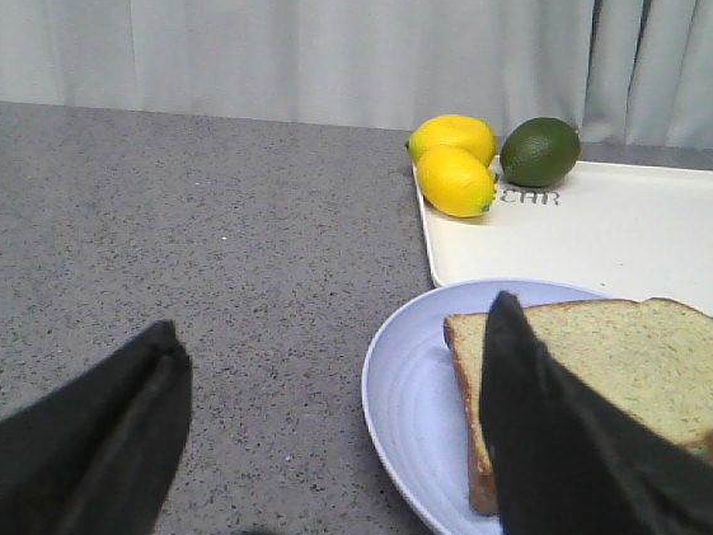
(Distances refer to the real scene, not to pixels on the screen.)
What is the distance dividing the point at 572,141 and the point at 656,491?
0.57m

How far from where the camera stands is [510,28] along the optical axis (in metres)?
0.69

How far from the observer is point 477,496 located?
300 mm

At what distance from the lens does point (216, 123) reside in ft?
2.33

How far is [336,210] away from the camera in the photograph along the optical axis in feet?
1.83

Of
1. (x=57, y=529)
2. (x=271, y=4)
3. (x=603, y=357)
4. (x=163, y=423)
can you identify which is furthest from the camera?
(x=271, y=4)

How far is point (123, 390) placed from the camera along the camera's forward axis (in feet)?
0.28

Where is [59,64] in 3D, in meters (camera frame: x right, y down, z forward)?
(-0.332, -0.227, 0.685)

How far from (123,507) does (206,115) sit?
2.251ft

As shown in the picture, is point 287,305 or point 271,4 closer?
point 287,305

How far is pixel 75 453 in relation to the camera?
0.07 meters

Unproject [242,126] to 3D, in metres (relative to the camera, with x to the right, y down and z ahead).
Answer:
(-0.132, -0.163, 0.709)

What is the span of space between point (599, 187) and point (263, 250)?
361 mm

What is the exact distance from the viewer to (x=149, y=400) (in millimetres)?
90

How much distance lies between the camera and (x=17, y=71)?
690 millimetres

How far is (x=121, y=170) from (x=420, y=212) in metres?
0.28

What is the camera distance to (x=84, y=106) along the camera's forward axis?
0.71 metres

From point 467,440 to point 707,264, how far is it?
0.31m

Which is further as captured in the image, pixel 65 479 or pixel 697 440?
pixel 697 440

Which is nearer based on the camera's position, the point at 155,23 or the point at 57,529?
the point at 57,529

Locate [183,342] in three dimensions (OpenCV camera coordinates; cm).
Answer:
(-10.8, 4.7, 39.4)

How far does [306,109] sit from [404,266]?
316 millimetres

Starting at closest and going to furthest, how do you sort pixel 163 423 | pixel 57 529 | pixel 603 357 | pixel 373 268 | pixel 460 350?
pixel 57 529, pixel 163 423, pixel 603 357, pixel 460 350, pixel 373 268
